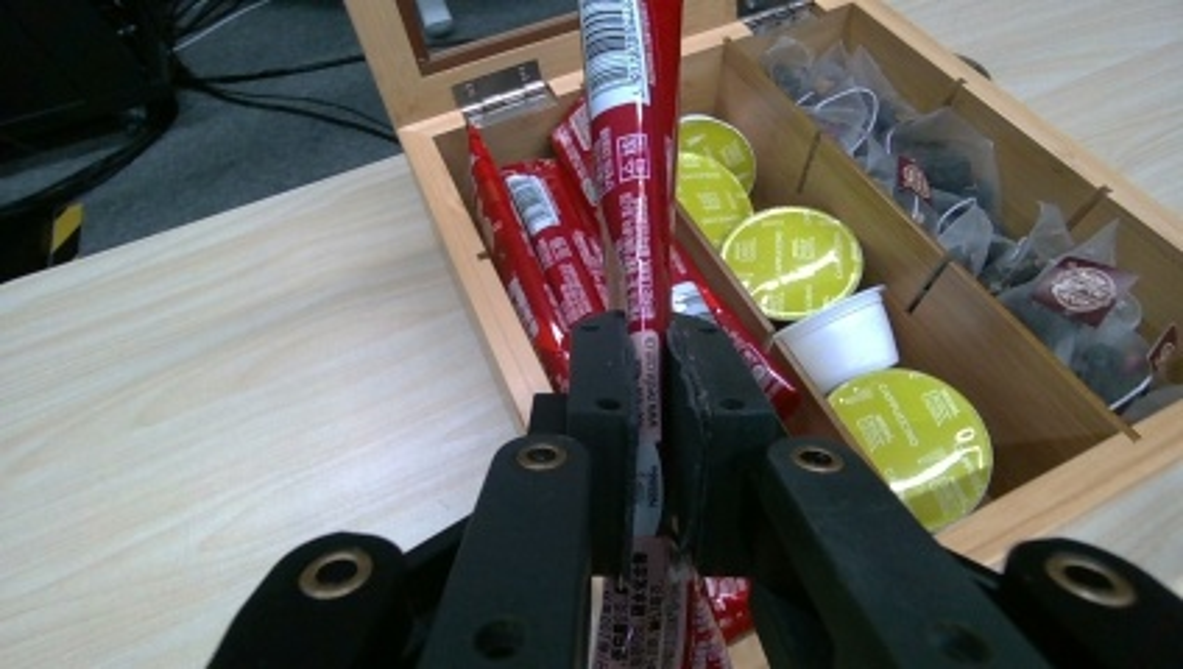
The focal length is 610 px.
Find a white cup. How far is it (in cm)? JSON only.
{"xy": [841, 341], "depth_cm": 21.0}
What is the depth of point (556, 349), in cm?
18.5
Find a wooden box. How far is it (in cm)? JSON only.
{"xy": [1061, 425], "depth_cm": 18.0}
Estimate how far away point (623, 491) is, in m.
0.079
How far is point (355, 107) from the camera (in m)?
1.375
